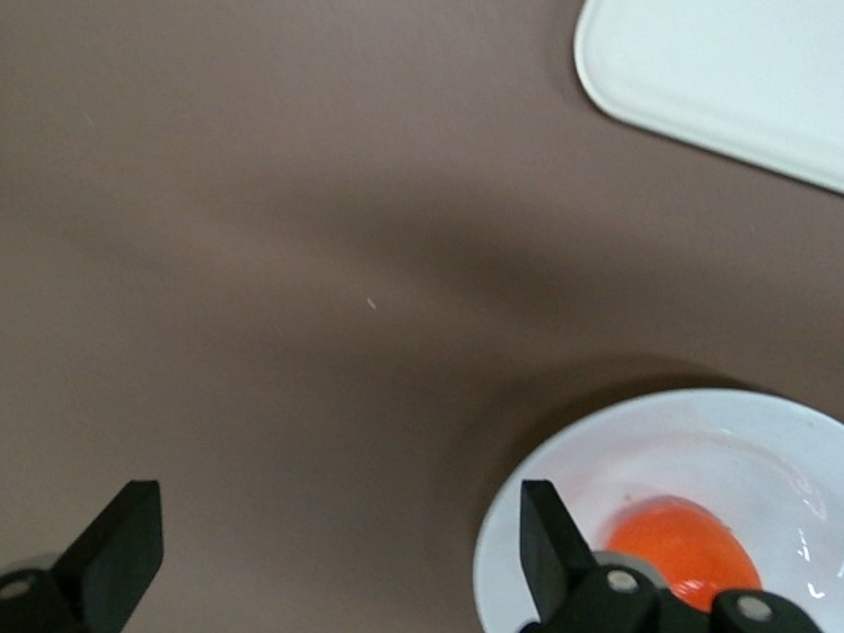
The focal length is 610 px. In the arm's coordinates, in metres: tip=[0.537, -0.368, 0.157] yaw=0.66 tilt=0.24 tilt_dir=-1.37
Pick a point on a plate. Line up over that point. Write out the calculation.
Plate: at (778, 468)
Spot straight below the gripper: (395, 283)
Gap right in the image ≈ 0.203 m
Gap up in the image ≈ -0.094 m
Image right, in the arm's axes = (cos(yaw), sin(yaw)) = (cos(0.66), sin(0.66)) = (0.790, 0.613)
Image up, in the arm's axes = (-sin(yaw), cos(yaw)) = (-0.613, 0.790)
Move = gap right · image right + gap up · image up = 0.203 · (0.790, 0.613) + (-0.094) · (-0.613, 0.790) = (0.218, 0.050) m
Goal = tip + move = (0.537, -0.368) + (0.218, 0.050) = (0.755, -0.318) m
Distance to move = √(0.218² + 0.050²) = 0.224 m
Lined up to begin with (within 0.02 m)? 0.224 ≥ 0.02, so no
